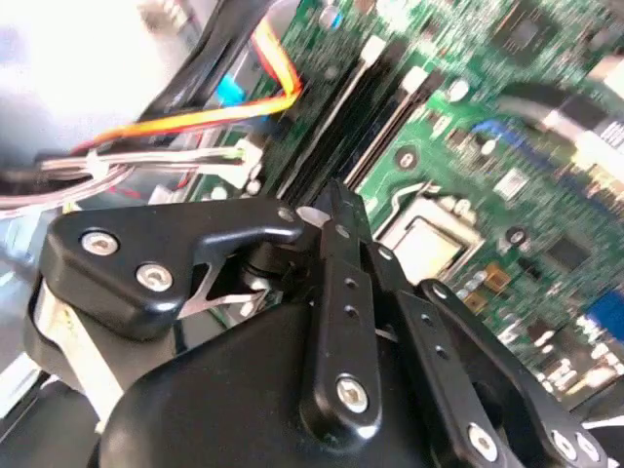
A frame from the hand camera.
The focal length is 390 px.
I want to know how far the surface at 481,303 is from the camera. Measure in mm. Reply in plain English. In camera coordinates, the surface at 481,303 has a depth of 219 mm.
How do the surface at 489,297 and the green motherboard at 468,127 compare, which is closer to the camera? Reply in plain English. Between the green motherboard at 468,127 and the surface at 489,297, the nearer to the camera turns out to be the green motherboard at 468,127.
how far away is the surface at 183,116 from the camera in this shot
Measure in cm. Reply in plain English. From where the picture was taken, the surface at 183,116 is about 13.9 cm away.
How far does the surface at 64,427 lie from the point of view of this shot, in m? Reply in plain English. From where the picture was taken, the surface at 64,427 is about 0.225 m away.
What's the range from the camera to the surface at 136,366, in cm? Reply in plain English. The surface at 136,366 has a depth from the camera of 6.9 cm.
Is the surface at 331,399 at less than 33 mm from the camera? No
